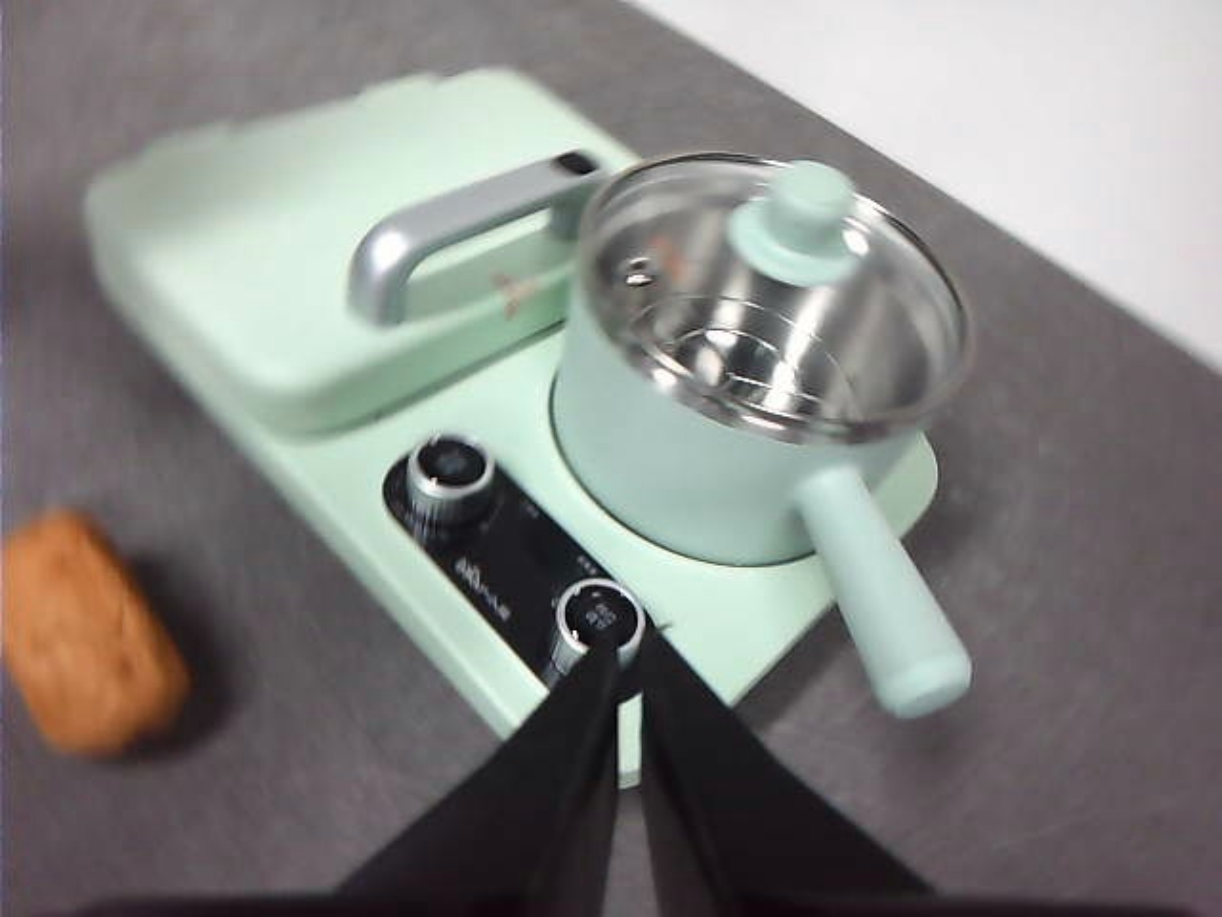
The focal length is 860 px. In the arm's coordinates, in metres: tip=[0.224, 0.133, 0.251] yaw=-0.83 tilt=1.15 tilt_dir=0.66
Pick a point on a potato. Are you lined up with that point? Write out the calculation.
Potato: pixel (83, 633)
Going straight down, the gripper lands: below the image
Offset right in the image ≈ -0.152 m
Offset up in the image ≈ 0.096 m
Image right, in the arm's axes = (cos(yaw), sin(yaw)) = (cos(-0.83), sin(-0.83)) = (0.675, -0.738)
Image up, in the arm's axes = (-sin(yaw), cos(yaw)) = (0.738, 0.675)
Move = offset right × image right + offset up × image up = -0.152 × (0.675, -0.738) + 0.096 × (0.738, 0.675) = (-0.032, 0.177) m
New position = tip + move = (0.224, 0.133) + (-0.032, 0.177) = (0.192, 0.310) m
Length of the move = √((-0.032)² + 0.177²) = 0.180 m
Lined up (within 0.02 m)? 0.180 ≥ 0.02, so no
